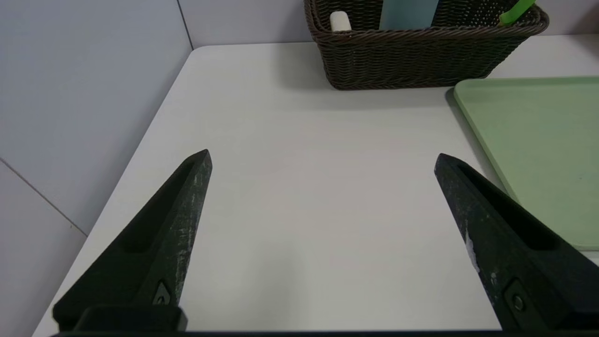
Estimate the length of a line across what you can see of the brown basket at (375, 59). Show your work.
True size ≈ 25.2 cm
Opposite edges: (317, 44), (518, 44)
Size in pixels = 518 - 317 = 201 px
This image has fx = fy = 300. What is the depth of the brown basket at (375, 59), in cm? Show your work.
Depth = focal length · true size / size in pixels = 300 · 25.2 / 201 = 37.6 cm
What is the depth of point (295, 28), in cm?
55.0
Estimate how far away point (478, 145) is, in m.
0.361
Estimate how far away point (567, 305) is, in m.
0.061
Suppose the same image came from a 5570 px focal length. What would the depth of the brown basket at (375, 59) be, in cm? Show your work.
Depth = focal length · true size / size in pixels = 5570 · 25.2 / 201 = 698.3 cm
